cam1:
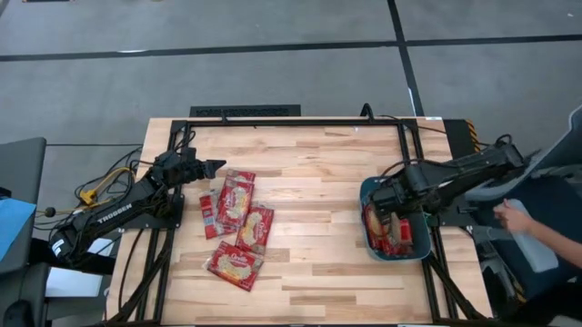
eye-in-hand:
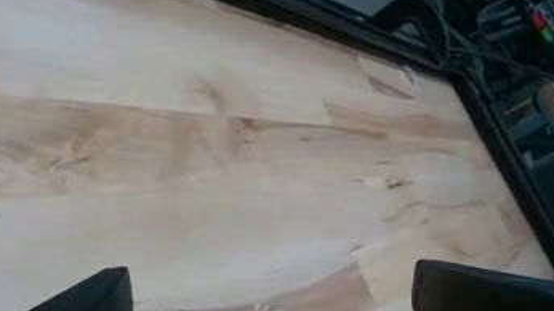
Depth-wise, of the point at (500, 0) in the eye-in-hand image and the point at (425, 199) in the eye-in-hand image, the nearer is the point at (425, 199) in the eye-in-hand image.
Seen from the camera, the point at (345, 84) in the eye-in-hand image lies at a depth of 45.5 cm.
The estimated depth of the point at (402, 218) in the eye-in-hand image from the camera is 41.1 cm.
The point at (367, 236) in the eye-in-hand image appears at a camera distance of 35.5 cm.
